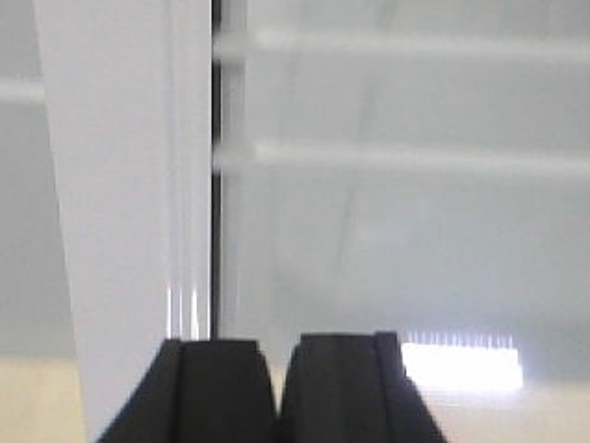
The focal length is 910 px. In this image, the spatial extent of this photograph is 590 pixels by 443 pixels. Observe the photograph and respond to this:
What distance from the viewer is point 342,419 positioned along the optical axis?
0.100 metres

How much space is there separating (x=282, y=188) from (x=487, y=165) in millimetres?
111

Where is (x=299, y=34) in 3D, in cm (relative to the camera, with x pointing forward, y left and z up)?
(43.4, -0.2, 8.9)

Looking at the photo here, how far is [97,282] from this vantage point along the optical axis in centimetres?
50.5

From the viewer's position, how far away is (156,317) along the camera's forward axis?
52.3 centimetres

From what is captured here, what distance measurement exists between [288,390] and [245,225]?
0.396 metres

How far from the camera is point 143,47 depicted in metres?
0.416

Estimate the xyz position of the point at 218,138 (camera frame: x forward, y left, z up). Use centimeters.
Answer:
(46.1, 3.9, 4.2)

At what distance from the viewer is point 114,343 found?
0.538m

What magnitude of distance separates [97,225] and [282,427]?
394 millimetres

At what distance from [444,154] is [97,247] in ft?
0.622

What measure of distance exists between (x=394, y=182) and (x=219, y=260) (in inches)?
4.17

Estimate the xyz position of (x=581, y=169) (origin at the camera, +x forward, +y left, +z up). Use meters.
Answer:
(0.482, -0.149, 0.027)

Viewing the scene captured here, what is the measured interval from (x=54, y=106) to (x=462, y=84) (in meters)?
0.198

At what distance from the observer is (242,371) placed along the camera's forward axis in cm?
11.1

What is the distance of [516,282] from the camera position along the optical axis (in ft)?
1.746

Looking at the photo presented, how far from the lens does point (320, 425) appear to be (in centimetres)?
9.9

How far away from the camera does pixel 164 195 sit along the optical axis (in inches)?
18.40
